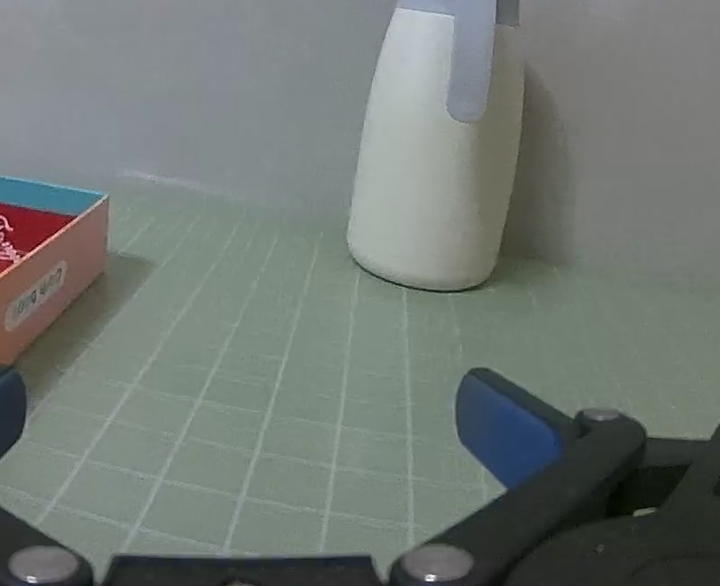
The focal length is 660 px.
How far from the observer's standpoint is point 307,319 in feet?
1.472

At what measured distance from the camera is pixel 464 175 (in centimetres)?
48.7

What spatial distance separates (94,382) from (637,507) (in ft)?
0.997

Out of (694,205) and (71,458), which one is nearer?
(71,458)

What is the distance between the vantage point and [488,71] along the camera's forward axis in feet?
1.371

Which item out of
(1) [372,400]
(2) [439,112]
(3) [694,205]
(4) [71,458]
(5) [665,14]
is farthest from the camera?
(3) [694,205]

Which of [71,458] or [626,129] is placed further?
[626,129]

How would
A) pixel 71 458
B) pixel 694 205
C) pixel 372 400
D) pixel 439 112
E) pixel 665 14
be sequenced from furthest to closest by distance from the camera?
1. pixel 694 205
2. pixel 665 14
3. pixel 439 112
4. pixel 372 400
5. pixel 71 458

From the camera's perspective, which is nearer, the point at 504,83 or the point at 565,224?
the point at 504,83

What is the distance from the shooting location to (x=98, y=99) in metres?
0.613

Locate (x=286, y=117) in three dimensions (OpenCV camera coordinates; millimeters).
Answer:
(-68, -165, 612)

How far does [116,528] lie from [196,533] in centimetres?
3.2

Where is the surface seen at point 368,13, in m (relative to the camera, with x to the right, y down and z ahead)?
(0.014, -0.253, 0.573)

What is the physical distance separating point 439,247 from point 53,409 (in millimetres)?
309

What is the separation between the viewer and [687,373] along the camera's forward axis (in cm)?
44.9

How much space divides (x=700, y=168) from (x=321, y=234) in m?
0.388

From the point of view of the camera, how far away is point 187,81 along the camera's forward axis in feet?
1.979

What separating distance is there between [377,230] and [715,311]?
33.9cm

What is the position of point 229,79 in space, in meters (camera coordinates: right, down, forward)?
(-0.121, -0.202, 0.601)

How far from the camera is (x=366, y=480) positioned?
30.4cm

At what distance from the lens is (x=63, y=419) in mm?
298

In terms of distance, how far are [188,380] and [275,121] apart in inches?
13.14

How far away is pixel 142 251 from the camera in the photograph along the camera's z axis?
0.504 meters
